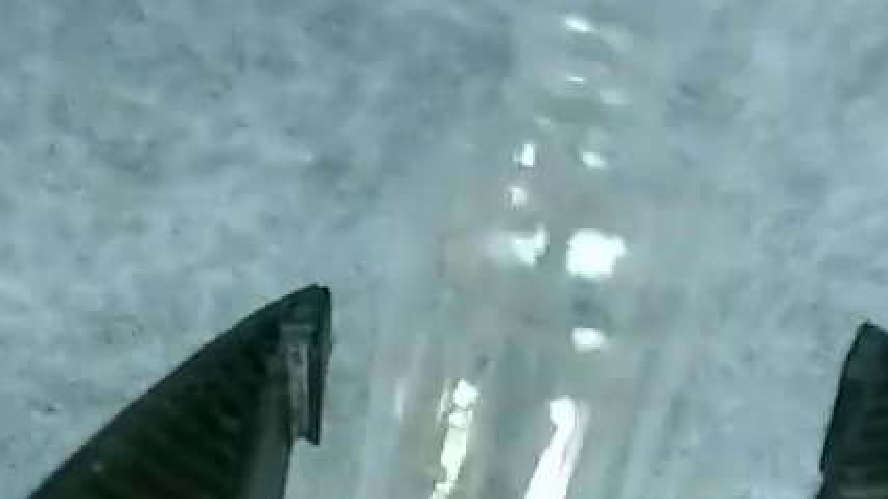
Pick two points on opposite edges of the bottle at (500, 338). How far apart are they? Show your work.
Real size ≈ 4.9 cm
Endpoints: (396, 312), (677, 383)
Size in pixels = √((677 - 396)² + (383 - 312)²) = 290 px
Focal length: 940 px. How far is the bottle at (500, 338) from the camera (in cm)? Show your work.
Depth = focal length × real size / size in pixels = 940 × 4.9 / 290 = 15.9 cm
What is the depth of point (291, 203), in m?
0.148
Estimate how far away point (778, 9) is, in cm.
12.9
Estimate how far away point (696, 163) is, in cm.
14.0
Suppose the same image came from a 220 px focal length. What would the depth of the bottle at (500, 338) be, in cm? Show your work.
Depth = focal length × real size / size in pixels = 220 × 4.9 / 290 = 3.7 cm
